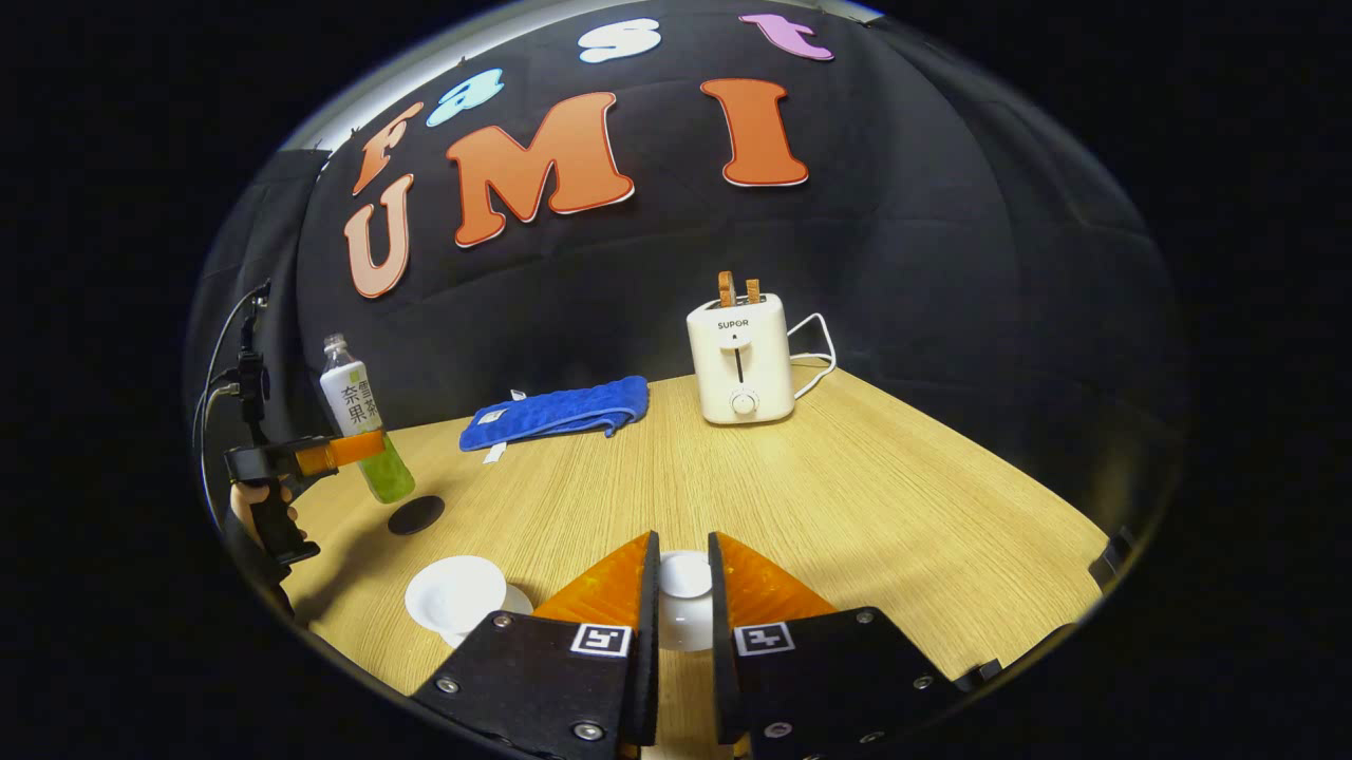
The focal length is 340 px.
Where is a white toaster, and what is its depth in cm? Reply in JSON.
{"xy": [739, 334], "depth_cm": 38.3}
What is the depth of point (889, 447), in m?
0.294
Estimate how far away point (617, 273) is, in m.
0.572
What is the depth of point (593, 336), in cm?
62.7
